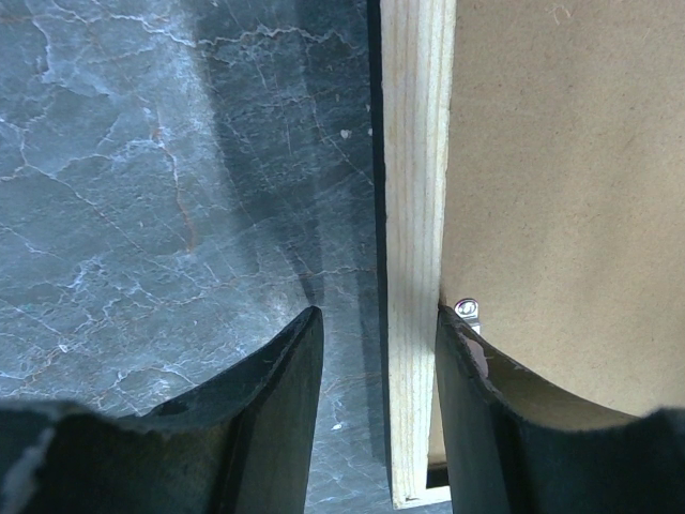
<question>Based on this photo, what's the distance between point (313, 366) and point (563, 226) (cm)? Reply in plain English.</question>
<answer>roughly 9.0 cm</answer>
<question>Based on this photo, what's the distance between point (305, 363) and point (131, 379) (cm)? Reply in plain English.</question>
<answer>roughly 8.8 cm</answer>
<question>Based on this photo, what's the distance between point (291, 93) and point (385, 63) (cm)? Reply in plain English.</question>
<answer>roughly 2.4 cm</answer>
<question>Say the depth of point (291, 93). [cm] Reply in plain English.</question>
<answer>I'd estimate 11.2 cm.</answer>
<question>Say the depth of point (313, 366). [cm] Reply in plain English.</question>
<answer>Close to 12.2 cm.</answer>
<question>Estimate the camera's range to point (305, 363). [cm] Reply in plain English.</question>
<answer>Maybe 11.2 cm.</answer>
<question>Is point (563, 226) more remote from the camera than point (131, 379)?</question>
<answer>no</answer>
